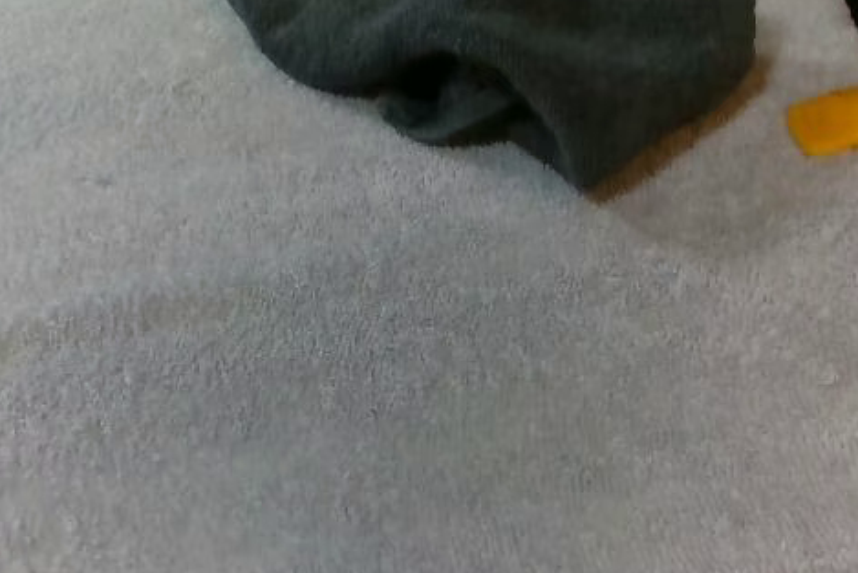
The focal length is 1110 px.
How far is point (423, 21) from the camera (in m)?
0.391
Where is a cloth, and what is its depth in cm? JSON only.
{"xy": [580, 70], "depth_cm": 38.1}
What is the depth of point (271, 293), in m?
0.395
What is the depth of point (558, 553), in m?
0.312
